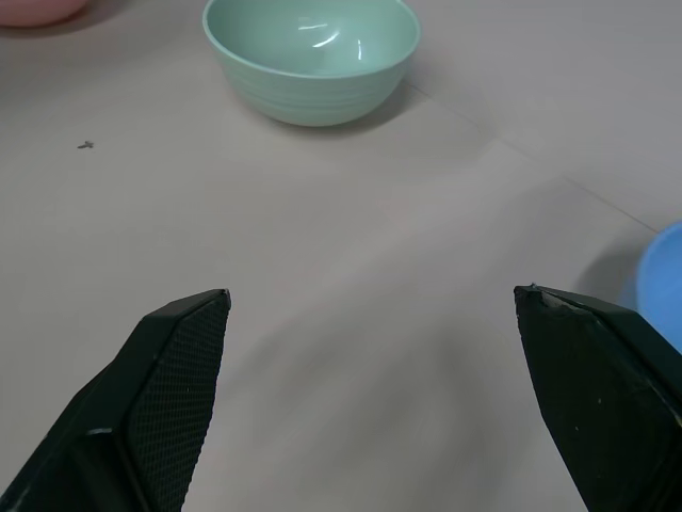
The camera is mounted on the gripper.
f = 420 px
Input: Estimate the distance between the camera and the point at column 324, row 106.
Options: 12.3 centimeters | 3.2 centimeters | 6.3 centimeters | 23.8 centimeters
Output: 23.8 centimeters
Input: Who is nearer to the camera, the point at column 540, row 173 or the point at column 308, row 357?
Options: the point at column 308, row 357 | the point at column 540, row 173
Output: the point at column 308, row 357
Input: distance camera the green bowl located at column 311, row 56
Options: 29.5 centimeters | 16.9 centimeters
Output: 29.5 centimeters
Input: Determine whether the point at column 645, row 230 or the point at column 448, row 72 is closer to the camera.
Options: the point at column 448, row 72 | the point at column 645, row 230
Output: the point at column 645, row 230
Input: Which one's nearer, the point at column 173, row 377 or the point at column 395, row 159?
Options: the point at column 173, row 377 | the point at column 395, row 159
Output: the point at column 173, row 377
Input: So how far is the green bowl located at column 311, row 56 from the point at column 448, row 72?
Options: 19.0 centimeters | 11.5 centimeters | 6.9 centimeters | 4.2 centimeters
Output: 11.5 centimeters
